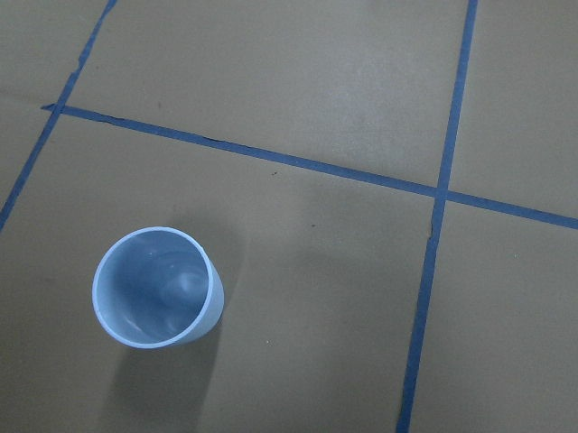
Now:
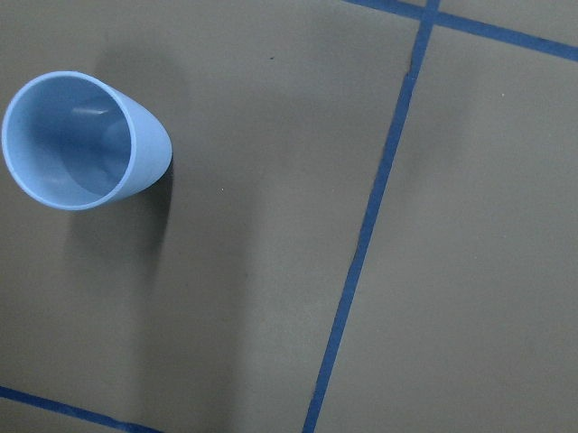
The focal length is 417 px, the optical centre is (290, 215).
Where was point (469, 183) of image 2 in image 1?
[501, 335]
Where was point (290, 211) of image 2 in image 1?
[333, 363]
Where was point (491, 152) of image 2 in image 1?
[516, 306]
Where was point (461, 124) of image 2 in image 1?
[484, 280]
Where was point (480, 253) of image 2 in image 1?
[526, 408]
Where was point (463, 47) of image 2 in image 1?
[474, 217]
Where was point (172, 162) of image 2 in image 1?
[221, 315]
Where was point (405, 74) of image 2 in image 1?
[428, 238]
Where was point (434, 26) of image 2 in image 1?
[447, 201]
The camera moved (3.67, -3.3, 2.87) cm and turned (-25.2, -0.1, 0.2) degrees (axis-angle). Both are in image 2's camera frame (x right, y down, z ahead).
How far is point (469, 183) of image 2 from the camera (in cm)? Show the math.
Same point in image 1: (501, 335)
Lens distortion: small
Corrected for the turn = (501, 335) rotated by (25.2, 0.1, -0.2) degrees = (496, 147)
Shift in y = 147 − 183 = -36 px
Pixels from centre = 147 − 215 = -68 px
Depth = (focal length × move down − pixels from centre × move ahead) ÷ shift = (417 × (-3.3) − (-68) × 2.87) ÷ (-36) = (-1376.1 − (-195.16)) ÷ (-36) = -1180.94 ÷ (-36) = 32.8 cm
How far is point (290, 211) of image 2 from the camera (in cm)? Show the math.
Same point in image 1: (333, 363)
Lens distortion: small
Corrected for the turn = (333, 363) rotated by (25.2, 0.1, -0.2) degrees = (332, 174)
Shift in x = 332 − 290 = 42 px
Pixels from centre = 332 − 290 = 42 px
Depth = (focal length × move right − pixels from centre × move ahead) ÷ shift = (417 × 3.67 − 42 × 2.87) ÷ 42 = (1530.39 − 120.54) ÷ 42 = 1409.85 ÷ 42 = 33.6 cm
